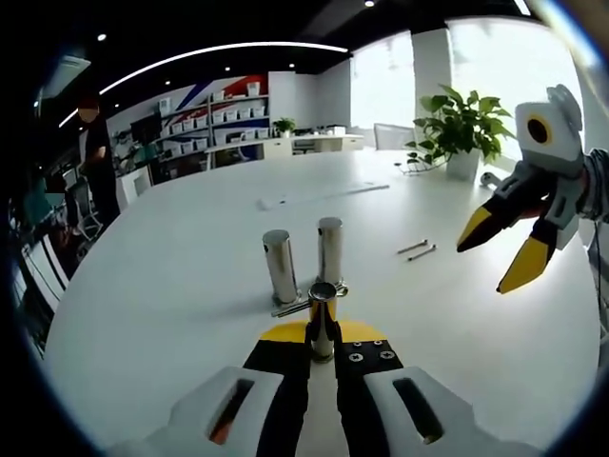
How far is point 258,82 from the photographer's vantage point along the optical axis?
4138 millimetres

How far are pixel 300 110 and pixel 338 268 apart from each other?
227.17 inches

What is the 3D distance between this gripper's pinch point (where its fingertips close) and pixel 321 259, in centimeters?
6.3

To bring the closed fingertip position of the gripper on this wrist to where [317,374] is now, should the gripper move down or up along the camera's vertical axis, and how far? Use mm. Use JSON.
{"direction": "down", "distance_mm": 35}

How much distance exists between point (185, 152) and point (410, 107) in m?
5.05

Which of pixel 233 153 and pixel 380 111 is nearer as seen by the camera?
pixel 380 111

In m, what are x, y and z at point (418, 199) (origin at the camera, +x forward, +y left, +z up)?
(0.386, -0.212, 0.071)

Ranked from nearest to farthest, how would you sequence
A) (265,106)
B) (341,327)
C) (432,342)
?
(341,327) → (432,342) → (265,106)

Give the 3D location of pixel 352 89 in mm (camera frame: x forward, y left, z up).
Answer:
(3591, -770, 3191)

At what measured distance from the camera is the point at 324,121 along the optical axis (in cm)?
495.3

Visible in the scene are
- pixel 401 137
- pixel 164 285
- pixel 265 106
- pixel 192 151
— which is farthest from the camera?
pixel 265 106

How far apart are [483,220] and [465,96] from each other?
2.79m

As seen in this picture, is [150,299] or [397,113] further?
[397,113]

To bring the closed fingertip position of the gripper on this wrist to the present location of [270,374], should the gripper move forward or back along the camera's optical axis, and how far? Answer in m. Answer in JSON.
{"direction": "back", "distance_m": 0.060}

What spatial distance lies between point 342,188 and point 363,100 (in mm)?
4074

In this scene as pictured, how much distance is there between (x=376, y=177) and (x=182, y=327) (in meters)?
0.54

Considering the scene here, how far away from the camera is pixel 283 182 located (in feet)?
1.65

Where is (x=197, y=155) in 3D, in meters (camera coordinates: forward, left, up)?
(4.166, 3.035, 1.958)

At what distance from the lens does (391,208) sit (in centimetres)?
34.3

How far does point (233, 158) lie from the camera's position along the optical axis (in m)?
4.11

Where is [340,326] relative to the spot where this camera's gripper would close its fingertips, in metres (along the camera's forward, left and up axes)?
(-0.018, -0.008, 0.010)

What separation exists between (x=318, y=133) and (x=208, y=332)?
383.2cm

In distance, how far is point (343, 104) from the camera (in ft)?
13.29

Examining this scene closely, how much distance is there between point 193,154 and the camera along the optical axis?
4118 millimetres

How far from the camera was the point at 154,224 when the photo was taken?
0.32 m

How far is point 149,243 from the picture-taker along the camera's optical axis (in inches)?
10.01

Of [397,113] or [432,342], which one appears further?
[397,113]
